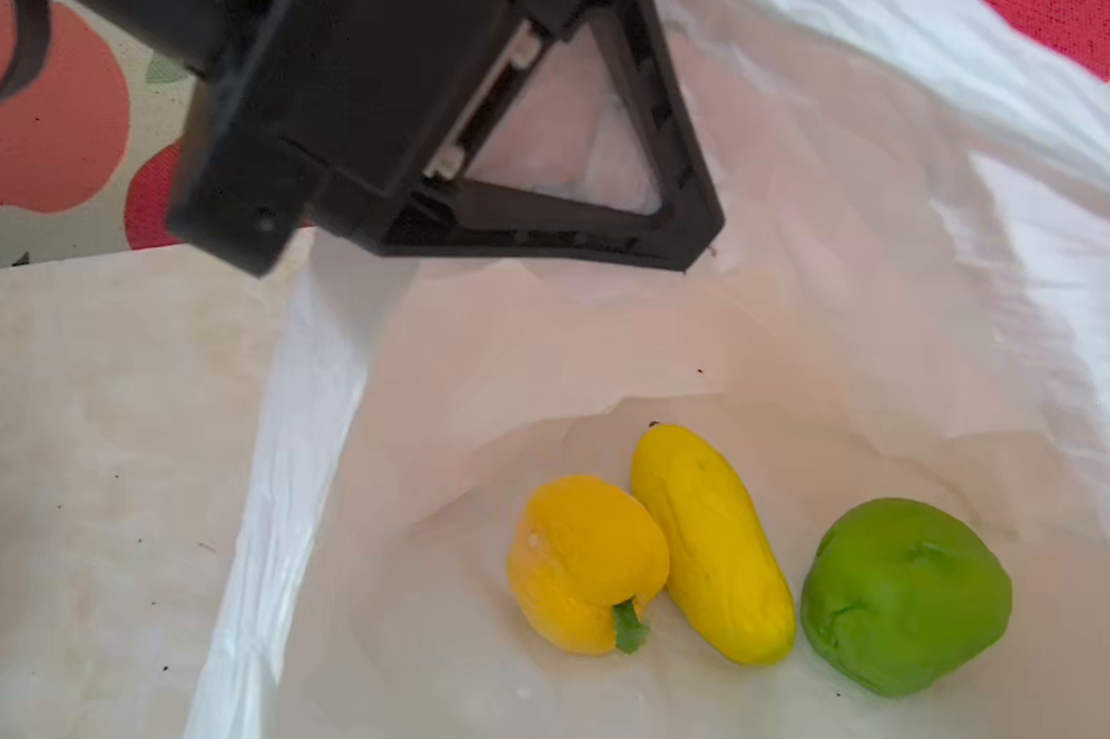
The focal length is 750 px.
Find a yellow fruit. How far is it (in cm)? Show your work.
Location: (730, 591)
Opposite edges: (657, 426), (763, 666)
Size in the image = √((763 - 657)² + (666 - 426)²) = 262 px
True size ≈ 11.4 cm
Depth = focal length × true size / size in the image = 750 × 11.4 / 262 = 32.6 cm
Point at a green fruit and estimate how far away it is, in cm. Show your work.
Location: (909, 587)
Opposite edges: (822, 656), (975, 533)
Size in the image = √((975 - 822)² + (656 - 533)²) = 196 px
True size ≈ 7.8 cm
Depth = focal length × true size / size in the image = 750 × 7.8 / 196 = 29.8 cm
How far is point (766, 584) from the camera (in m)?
0.319
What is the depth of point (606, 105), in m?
0.145
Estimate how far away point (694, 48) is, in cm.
13.9
